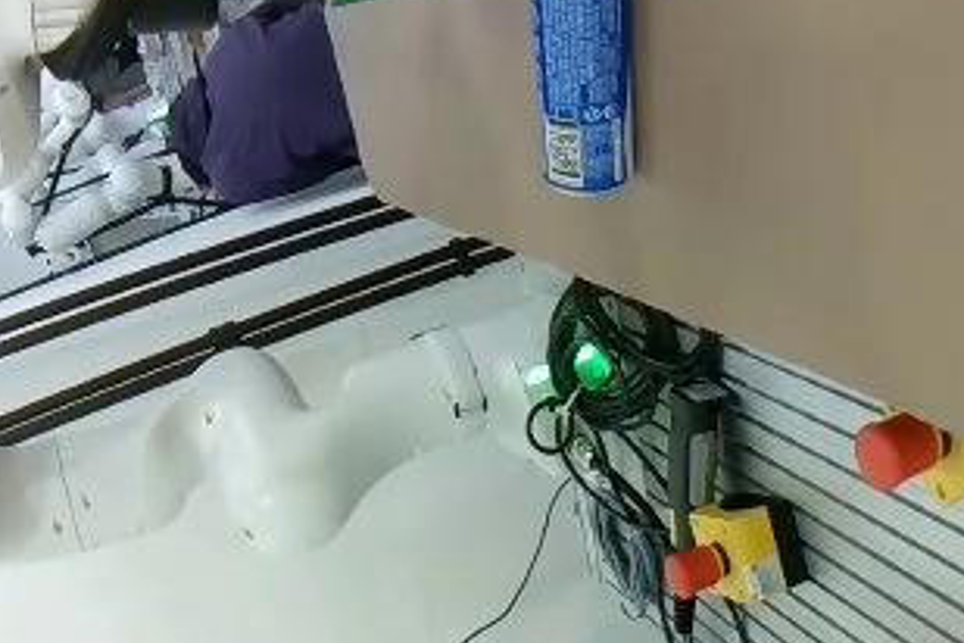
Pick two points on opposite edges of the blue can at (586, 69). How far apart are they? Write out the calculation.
Physical span ~ 5.1 cm
Endpoints: (537, 71), (631, 68)
Span in pixels = sqrt((631 - 537)**2 + (71 - 68)**2) = 94 px
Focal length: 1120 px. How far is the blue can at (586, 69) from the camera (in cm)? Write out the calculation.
Depth = focal length * physical span / span in pixels = 1120 * 5.1 / 94 = 60.8 cm
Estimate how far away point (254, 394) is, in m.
1.013
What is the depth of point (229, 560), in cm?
176.7
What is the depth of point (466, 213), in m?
0.944
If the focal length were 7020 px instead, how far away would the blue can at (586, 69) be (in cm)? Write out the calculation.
Depth = focal length * physical span / span in pixels = 7020 * 5.1 / 94 = 380.9 cm
